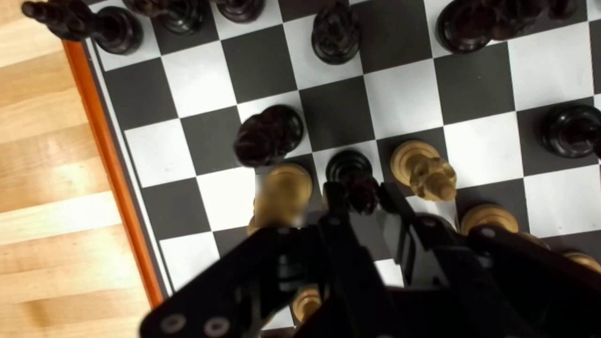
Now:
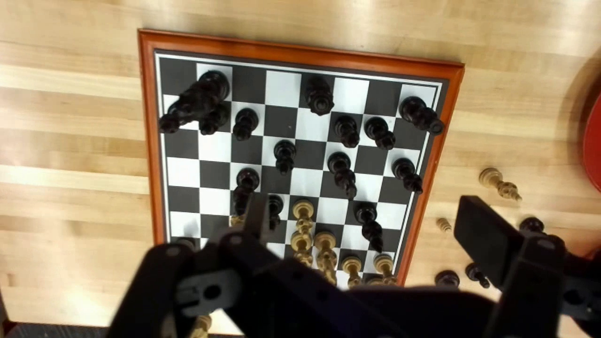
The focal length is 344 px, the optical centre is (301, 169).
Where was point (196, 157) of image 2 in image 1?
[173, 114]
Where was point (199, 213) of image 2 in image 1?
[210, 232]
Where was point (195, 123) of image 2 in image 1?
[152, 45]
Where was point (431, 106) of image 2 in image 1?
out of view
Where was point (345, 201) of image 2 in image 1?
[504, 118]
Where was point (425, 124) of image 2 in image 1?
out of view
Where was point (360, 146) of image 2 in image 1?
out of view
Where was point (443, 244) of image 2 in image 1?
out of view
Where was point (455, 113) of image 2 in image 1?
out of view
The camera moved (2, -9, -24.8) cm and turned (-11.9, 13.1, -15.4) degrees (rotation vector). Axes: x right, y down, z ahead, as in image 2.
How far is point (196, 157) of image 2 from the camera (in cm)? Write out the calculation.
In image 1: (173, 114)
Lens distortion: small
With the camera's turn undone = (173, 114) rotated by (11.9, -13.1, 15.4) degrees = (95, -26)
Shift in y = -26 - 157 = -183 px
Pixels from centre = -26 - 169 = -195 px
Depth = (focal length · move down - pixels from centre · move ahead) / shift = (344 · (-9) - (-195) · (-24.8)) / (-183) = (-3096 - 4836) / (-183) = -7932 / (-183) = 43.3 cm
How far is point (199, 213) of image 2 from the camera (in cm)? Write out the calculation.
In image 1: (210, 232)
Lens distortion: small
With the camera's turn undone = (210, 232) rotated by (11.9, -13.1, 15.4) degrees = (115, 123)
Shift in y = 123 - 213 = -90 px
Pixels from centre = 123 - 169 = -46 px
Depth = (focal length · move down - pixels from centre · move ahead) / shift = (344 · (-9) - (-46) · (-24.8)) / (-90) = (-3096 - 1140.8) / (-90) = -4236.8 / (-90) = 47.1 cm
